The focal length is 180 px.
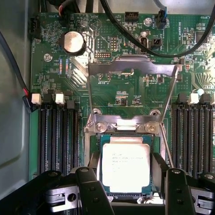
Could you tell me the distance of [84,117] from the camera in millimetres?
167

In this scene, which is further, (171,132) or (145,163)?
(171,132)

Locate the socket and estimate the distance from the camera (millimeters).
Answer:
(87, 145), 165 millimeters

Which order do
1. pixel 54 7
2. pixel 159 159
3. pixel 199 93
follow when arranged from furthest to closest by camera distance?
pixel 54 7 → pixel 199 93 → pixel 159 159

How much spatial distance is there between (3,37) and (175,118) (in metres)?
0.154

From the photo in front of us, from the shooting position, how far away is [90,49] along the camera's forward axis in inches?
6.63

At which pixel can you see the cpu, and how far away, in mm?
[126,167], 139 mm

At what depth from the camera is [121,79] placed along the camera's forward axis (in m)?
0.167

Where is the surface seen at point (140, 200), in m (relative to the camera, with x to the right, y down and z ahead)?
(0.030, 0.085, 0.158)

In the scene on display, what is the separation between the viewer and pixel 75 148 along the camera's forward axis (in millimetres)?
164

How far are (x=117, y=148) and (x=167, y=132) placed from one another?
0.178 ft

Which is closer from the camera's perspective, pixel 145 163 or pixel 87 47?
pixel 145 163

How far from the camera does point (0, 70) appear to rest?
0.128 meters

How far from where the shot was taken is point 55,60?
16.9 centimetres

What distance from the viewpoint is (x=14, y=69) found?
0.144 metres

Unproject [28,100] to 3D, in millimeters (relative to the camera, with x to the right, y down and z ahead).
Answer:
(-69, -6, 154)

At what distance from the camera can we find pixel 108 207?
70mm

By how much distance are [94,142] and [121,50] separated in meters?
0.090

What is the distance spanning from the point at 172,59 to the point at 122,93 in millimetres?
57
